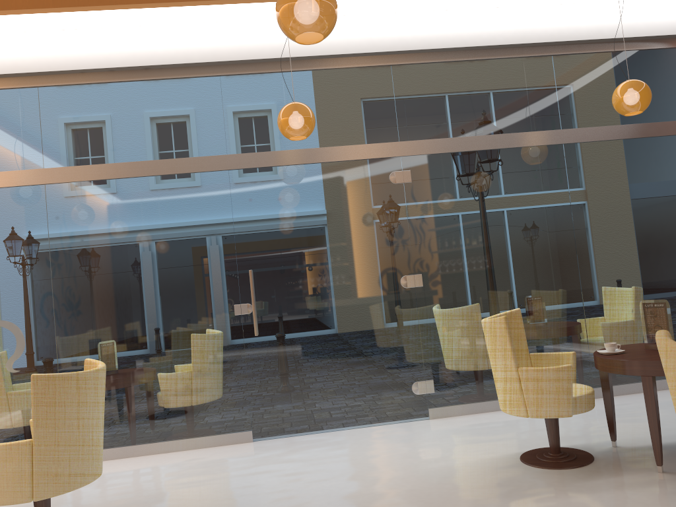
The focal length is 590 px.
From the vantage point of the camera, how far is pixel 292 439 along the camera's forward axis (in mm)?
5247

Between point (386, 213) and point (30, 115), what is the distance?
11.1ft

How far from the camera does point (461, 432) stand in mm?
4918

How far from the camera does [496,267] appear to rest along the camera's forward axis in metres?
5.63

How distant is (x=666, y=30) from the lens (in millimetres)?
5886

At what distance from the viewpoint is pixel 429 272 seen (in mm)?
5566

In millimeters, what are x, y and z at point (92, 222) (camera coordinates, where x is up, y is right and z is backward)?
(278, -2218, -5294)

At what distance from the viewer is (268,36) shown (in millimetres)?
5479

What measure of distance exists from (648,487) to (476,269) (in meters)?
2.60

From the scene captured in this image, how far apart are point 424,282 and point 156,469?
9.31ft

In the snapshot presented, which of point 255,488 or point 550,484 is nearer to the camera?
point 550,484

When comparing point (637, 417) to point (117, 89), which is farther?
point (117, 89)

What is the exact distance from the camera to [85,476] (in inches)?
129

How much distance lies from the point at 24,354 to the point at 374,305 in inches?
124

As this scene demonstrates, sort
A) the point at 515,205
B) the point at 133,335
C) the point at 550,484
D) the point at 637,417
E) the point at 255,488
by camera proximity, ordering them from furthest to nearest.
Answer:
the point at 515,205
the point at 133,335
the point at 637,417
the point at 255,488
the point at 550,484

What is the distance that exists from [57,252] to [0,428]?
1.60 metres

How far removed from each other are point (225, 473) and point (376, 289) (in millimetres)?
2098

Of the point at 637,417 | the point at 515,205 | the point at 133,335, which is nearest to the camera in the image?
the point at 637,417

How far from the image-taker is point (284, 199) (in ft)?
18.0

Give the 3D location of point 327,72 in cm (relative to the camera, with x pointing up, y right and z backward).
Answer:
(173, -10, -560)

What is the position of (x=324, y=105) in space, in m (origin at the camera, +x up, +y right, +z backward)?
(1.41, -0.13, -5.58)

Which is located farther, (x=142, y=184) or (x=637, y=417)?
(x=142, y=184)

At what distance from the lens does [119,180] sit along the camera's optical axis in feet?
17.5
